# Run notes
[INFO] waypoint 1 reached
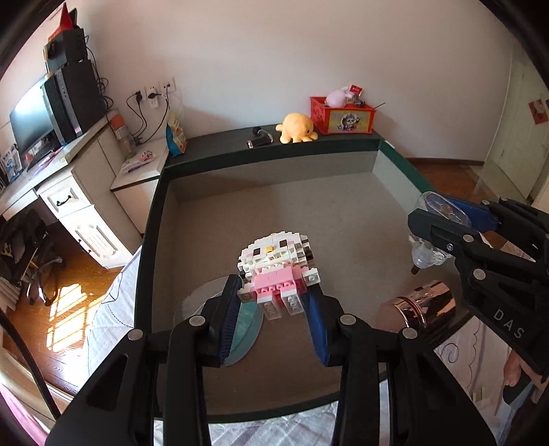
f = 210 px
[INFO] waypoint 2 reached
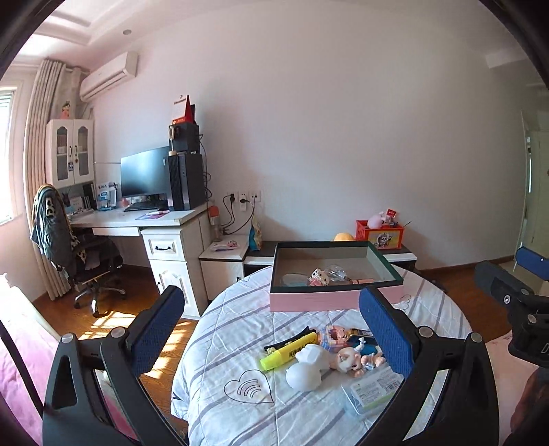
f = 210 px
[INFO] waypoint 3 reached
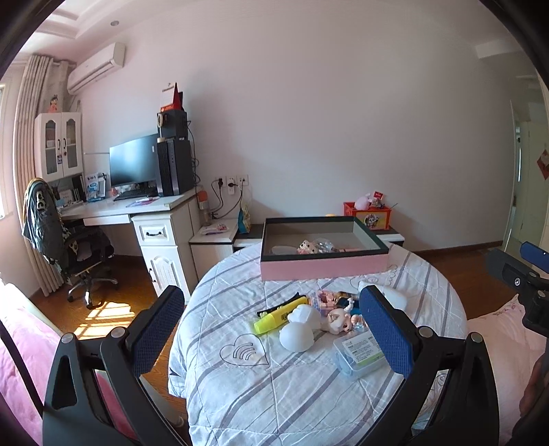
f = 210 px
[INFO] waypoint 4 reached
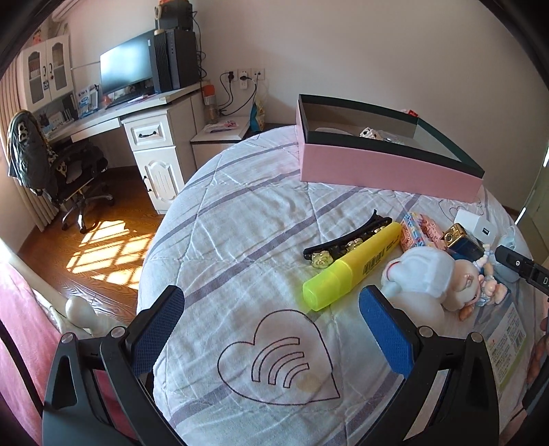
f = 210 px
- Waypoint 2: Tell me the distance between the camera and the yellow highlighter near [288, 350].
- Roughly 27.9 cm from the viewpoint.
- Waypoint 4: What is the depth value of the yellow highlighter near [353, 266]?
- The depth is 12.5 cm.
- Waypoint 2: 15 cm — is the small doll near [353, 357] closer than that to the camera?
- No
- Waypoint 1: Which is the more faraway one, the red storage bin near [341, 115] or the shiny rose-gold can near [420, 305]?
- That's the red storage bin.
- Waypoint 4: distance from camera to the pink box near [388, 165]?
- It's roughly 20.3 cm from the lens.
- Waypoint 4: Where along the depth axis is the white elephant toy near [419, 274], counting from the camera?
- Around 9.0 cm.
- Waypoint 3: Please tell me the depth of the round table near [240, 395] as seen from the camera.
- Roughly 19.3 cm from the viewpoint.
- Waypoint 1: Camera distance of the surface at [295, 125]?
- 88.9 cm.
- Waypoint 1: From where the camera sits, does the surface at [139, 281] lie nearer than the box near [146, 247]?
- Yes
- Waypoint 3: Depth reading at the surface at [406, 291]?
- Close to 34.6 cm.
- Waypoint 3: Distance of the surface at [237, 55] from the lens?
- About 123.3 cm from the camera.
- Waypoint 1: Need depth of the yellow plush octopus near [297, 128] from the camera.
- Approximately 89.3 cm.
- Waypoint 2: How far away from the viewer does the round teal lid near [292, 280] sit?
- Estimated at 45.0 cm.
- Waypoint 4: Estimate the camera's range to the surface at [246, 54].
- 97.6 cm from the camera.
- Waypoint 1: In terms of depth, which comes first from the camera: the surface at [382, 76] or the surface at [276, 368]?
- The surface at [276, 368] is in front.
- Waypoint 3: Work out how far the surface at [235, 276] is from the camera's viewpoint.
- I'd say 44.4 cm.
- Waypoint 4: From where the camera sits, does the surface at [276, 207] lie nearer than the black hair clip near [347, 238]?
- No
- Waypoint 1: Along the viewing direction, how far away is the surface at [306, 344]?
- Its depth is about 14.1 cm.
